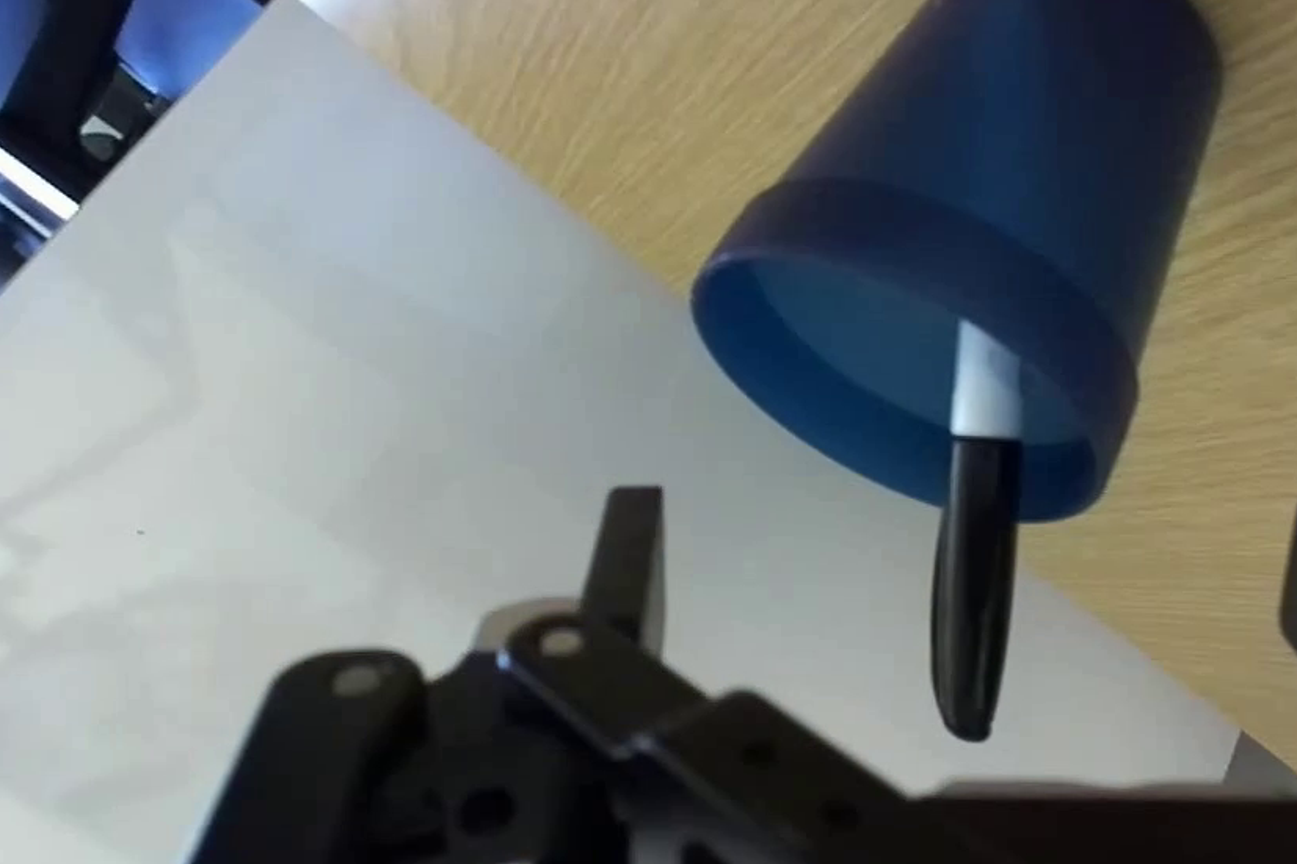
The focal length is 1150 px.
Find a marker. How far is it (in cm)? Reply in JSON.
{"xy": [980, 513], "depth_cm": 19.8}
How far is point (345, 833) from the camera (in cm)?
8.8
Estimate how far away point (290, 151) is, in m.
0.530
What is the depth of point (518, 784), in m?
0.114
